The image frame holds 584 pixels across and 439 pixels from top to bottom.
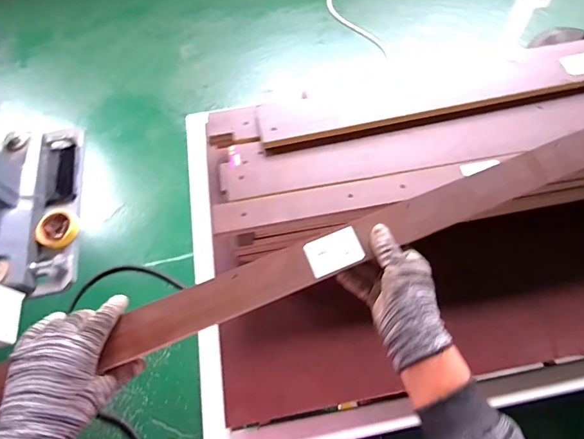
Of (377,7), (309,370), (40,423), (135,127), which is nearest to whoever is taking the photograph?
(40,423)

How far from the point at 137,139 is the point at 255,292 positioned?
1689 millimetres

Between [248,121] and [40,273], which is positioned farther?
[40,273]

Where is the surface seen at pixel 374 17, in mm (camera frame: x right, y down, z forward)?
(478, -1177, 2272)

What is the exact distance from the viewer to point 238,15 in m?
2.36

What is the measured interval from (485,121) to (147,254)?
4.529 ft

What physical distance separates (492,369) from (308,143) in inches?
19.97

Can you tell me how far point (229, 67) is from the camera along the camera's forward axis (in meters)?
2.07

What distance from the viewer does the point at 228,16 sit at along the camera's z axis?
7.718ft

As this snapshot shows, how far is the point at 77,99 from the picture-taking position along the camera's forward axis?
80.42 inches

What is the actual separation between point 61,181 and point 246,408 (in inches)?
33.88

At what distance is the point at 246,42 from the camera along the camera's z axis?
7.110ft

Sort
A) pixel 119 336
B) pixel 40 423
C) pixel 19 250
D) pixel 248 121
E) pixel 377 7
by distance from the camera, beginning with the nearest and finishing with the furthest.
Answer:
pixel 40 423 < pixel 119 336 < pixel 248 121 < pixel 19 250 < pixel 377 7

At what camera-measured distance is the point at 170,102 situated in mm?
1998

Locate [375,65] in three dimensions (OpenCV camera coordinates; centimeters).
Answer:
(45.1, -82.2, 210.2)

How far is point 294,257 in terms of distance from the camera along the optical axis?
47.1 cm

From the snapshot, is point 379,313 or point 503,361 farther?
point 503,361

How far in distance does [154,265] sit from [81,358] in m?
1.26

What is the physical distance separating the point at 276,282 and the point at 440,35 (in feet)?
7.05

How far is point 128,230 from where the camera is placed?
173.0 cm

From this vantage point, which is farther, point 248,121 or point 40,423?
point 248,121

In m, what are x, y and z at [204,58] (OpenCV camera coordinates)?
(-0.456, -0.840, 2.097)

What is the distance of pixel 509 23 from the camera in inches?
47.92
